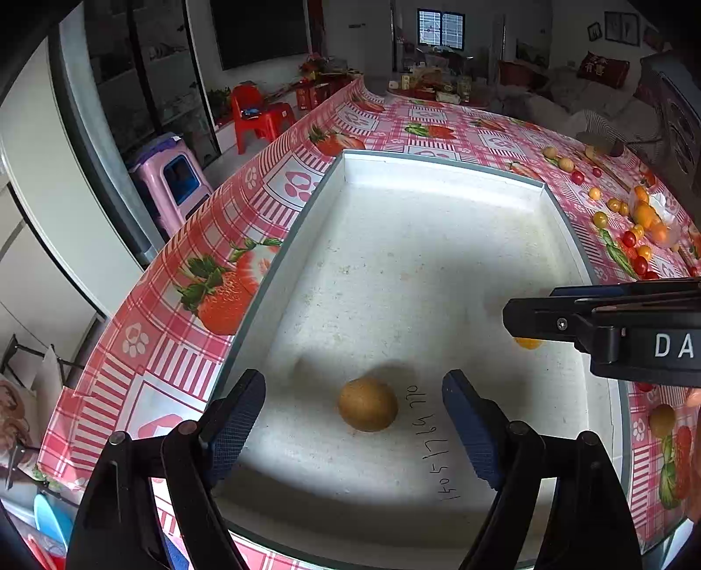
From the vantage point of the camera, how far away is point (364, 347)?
14.6cm

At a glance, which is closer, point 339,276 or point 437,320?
point 437,320

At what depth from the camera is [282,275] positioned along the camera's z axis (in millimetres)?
155

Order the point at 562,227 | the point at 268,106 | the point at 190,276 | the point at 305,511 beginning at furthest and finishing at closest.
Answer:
the point at 268,106
the point at 562,227
the point at 190,276
the point at 305,511

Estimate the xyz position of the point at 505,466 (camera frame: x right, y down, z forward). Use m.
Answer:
(0.043, 0.047, 0.057)

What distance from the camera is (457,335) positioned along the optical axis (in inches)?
5.82

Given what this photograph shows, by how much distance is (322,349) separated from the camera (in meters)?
0.147

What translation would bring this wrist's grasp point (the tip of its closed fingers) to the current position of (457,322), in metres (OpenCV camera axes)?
(0.062, -0.021, 0.022)

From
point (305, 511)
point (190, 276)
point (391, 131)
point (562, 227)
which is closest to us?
point (305, 511)

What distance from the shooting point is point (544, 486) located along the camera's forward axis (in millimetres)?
90

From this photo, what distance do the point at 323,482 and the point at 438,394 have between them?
7.2 centimetres

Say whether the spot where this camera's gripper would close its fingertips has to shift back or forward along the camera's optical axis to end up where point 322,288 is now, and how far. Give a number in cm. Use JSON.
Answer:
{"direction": "forward", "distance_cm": 4.2}

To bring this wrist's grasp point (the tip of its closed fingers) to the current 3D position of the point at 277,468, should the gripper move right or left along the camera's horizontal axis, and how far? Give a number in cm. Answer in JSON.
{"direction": "left", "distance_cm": 3.6}

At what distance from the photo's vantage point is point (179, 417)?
117mm

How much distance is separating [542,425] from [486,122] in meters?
0.572

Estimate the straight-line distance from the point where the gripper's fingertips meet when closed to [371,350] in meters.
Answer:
0.019

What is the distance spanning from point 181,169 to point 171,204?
21.9cm

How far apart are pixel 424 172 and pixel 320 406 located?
225mm

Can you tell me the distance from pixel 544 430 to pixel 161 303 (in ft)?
0.746

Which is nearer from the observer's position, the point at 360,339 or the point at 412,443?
the point at 412,443

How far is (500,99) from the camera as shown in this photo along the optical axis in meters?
2.414

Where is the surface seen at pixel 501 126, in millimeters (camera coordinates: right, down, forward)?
(314, -366, 423)

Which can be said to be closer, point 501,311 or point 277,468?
point 277,468

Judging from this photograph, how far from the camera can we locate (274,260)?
145 mm

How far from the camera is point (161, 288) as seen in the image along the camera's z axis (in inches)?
4.99

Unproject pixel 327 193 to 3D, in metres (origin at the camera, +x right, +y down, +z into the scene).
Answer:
(-0.022, -0.089, 0.214)

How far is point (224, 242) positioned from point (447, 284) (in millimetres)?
157
